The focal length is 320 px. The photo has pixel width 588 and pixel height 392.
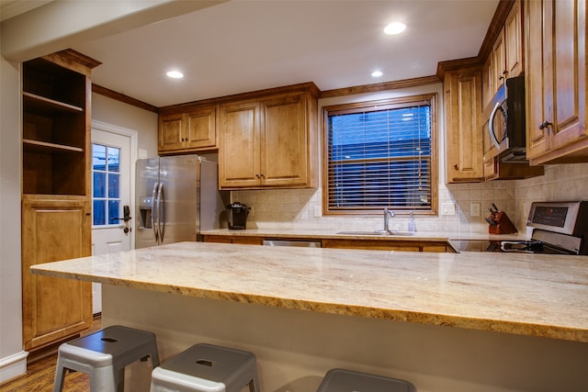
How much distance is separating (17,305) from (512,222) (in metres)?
3.94

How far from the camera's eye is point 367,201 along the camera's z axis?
3.45 metres

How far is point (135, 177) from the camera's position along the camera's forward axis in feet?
12.0

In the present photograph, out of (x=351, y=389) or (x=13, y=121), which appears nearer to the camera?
(x=351, y=389)

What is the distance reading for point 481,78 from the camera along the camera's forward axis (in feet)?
8.91

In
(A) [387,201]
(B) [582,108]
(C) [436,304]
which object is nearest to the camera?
(C) [436,304]

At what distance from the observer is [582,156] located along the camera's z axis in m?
1.44

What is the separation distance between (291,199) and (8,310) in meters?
2.55

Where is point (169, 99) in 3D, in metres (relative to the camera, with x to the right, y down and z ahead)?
(-1.44, -1.11, 3.71)

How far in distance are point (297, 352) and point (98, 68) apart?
297 cm

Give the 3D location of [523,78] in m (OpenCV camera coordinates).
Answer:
(1.21, -0.62, 1.70)

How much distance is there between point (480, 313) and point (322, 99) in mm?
3200

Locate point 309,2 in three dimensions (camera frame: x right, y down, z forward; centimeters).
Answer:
(9, -117, 195)

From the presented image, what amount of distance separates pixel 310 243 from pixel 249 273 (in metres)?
1.91

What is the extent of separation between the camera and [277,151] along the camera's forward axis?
341 centimetres

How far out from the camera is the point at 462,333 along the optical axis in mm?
946

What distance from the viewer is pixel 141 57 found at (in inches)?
104

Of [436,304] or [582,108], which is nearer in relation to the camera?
[436,304]

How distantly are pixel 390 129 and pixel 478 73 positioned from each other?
914 mm

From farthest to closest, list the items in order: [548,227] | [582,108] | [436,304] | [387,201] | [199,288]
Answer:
[387,201] > [548,227] > [582,108] > [199,288] > [436,304]

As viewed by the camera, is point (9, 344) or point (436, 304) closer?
point (436, 304)

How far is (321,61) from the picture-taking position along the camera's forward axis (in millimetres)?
2766

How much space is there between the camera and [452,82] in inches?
111
